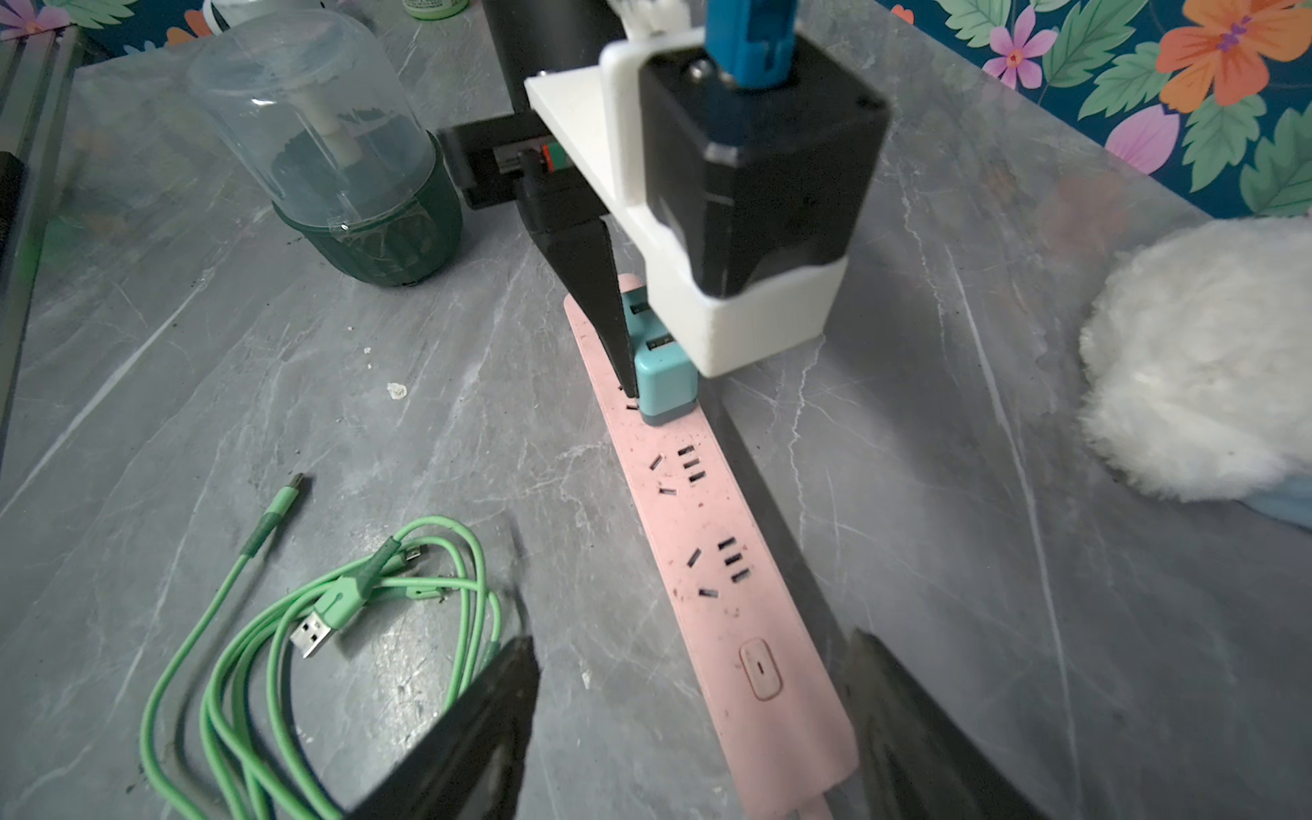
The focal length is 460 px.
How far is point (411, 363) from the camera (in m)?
0.268
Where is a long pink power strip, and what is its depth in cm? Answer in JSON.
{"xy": [767, 690], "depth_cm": 16.1}
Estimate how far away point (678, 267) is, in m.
0.086
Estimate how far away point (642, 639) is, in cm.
19.7
